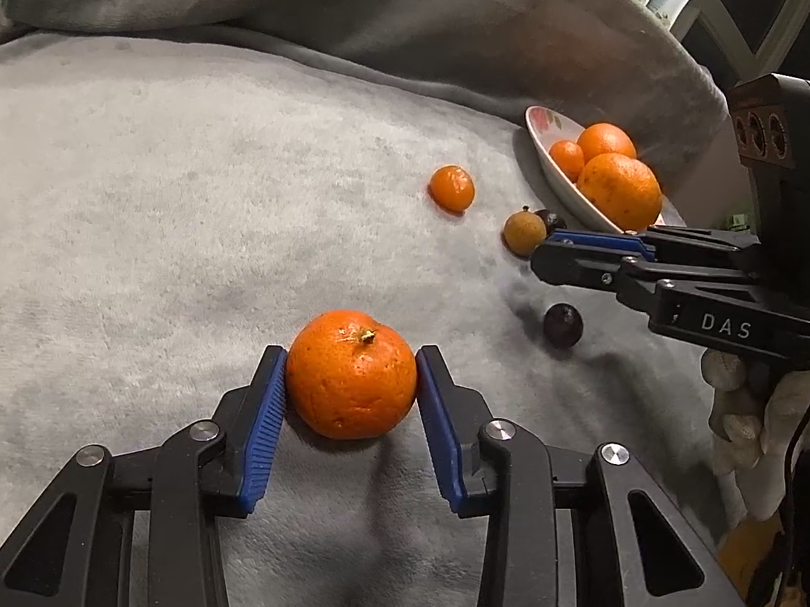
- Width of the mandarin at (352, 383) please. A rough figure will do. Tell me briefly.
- In reality, the mandarin at (352, 383) is 4 cm wide.
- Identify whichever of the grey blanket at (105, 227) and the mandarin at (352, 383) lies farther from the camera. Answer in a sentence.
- In this photo, of the grey blanket at (105, 227) and the mandarin at (352, 383), the more distant one is the grey blanket.
